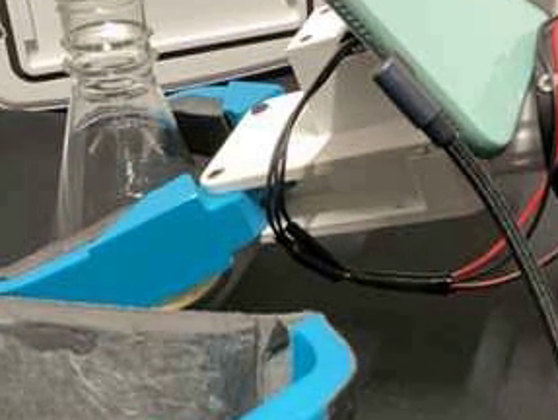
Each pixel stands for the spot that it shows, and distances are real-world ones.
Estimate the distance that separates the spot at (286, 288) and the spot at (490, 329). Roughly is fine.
0.09 m
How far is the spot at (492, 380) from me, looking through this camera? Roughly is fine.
0.32 m
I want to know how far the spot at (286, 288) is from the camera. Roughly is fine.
0.38 m
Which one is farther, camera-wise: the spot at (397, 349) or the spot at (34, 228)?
the spot at (34, 228)
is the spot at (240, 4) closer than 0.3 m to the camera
no
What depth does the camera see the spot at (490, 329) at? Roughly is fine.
0.34 m
